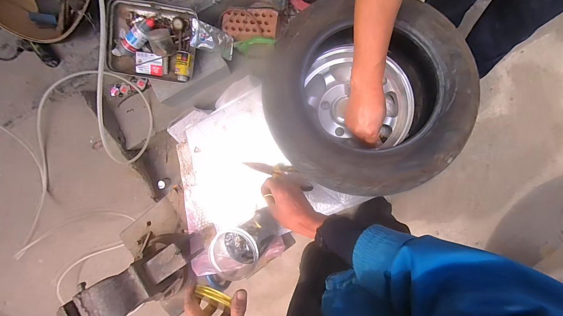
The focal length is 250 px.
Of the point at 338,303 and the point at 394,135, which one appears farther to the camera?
the point at 394,135

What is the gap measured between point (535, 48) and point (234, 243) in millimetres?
1698

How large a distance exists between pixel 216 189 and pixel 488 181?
1.324 metres

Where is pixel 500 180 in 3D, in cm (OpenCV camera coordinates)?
(108.1, 11.1, 124.8)

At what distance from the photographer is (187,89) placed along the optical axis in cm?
109.3

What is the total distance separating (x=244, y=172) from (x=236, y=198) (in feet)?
0.242

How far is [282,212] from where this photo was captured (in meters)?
0.514

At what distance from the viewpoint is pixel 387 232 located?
392 mm

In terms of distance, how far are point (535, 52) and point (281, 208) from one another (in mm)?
1582

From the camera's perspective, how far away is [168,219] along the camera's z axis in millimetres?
729

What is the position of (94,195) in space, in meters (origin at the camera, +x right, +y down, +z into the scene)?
(-0.881, 0.175, 1.195)

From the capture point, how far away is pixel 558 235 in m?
1.266

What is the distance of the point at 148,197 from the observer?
1263 millimetres

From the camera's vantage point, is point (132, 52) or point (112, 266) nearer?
point (132, 52)

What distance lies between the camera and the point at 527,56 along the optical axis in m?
1.253

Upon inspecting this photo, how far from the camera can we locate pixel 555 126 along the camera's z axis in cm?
126.2

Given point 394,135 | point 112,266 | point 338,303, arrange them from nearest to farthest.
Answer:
point 338,303
point 394,135
point 112,266

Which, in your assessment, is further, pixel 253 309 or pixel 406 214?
pixel 253 309

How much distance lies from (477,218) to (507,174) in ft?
0.853

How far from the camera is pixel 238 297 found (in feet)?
1.358

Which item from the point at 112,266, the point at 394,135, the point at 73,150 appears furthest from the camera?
the point at 112,266

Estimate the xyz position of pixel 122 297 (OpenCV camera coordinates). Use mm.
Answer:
(-346, 302, 549)

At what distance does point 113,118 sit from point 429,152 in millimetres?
1310
